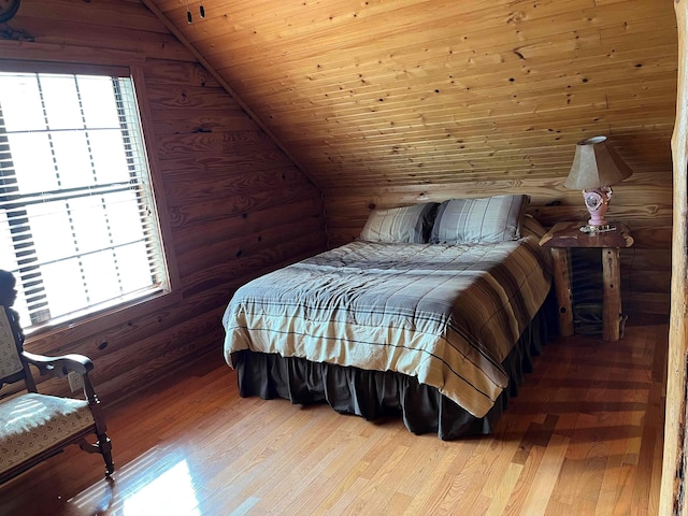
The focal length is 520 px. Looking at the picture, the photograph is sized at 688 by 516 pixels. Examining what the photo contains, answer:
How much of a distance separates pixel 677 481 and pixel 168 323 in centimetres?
282

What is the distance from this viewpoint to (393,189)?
14.0ft

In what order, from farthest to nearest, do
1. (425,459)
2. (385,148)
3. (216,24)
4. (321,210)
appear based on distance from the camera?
(321,210) > (385,148) > (216,24) > (425,459)

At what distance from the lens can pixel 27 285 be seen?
2605 mm

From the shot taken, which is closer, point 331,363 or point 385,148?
point 331,363

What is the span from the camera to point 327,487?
204 centimetres

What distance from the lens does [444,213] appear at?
369 cm

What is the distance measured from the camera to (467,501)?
6.13 feet

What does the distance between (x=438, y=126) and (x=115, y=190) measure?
2025mm

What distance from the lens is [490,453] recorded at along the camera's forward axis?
2.13 meters

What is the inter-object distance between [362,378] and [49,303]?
1667mm

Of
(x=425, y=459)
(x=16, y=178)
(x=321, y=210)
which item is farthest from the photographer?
(x=321, y=210)

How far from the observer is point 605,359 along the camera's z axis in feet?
9.27

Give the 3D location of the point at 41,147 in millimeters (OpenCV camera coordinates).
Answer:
(-1532, -558, 2635)

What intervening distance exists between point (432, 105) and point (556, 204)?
1.17m

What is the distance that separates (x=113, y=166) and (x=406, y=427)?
7.10 ft

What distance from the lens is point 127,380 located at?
10.0ft

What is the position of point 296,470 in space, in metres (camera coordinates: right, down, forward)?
(-0.20, 0.88, 2.17)

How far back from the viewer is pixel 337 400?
8.54ft

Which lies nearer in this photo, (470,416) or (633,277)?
(470,416)

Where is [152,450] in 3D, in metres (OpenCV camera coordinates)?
(-0.90, 0.90, 2.44)

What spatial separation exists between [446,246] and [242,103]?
1.78 m
